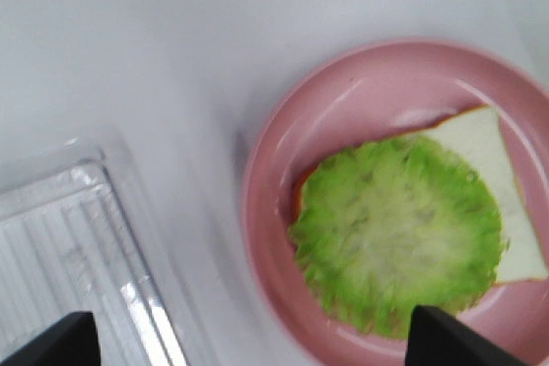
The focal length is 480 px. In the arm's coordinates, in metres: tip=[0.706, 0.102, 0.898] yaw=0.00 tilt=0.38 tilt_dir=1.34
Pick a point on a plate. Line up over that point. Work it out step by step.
Plate: pixel (378, 91)
Going straight down, the gripper lands at: (219, 270)
Error right in the picture ≈ 0.093 m
Error up in the picture ≈ 0.108 m
Picture right, in the arm's axes = (cos(yaw), sin(yaw)) = (cos(0.00), sin(0.00)) = (1.000, 0.000)
Picture up, in the arm's axes = (-sin(yaw), cos(yaw)) = (0.000, 1.000)
Move = error right × picture right + error up × picture up = 0.093 × (1.000, 0.000) + 0.108 × (0.000, 1.000) = (0.093, 0.108) m
New position = tip + move = (0.706, 0.102) + (0.093, 0.108) = (0.799, 0.210) m
Length of the move = √(0.093² + 0.108²) = 0.143 m
Lined up before the move (within 0.02 m)? 0.143 ≥ 0.02, so no
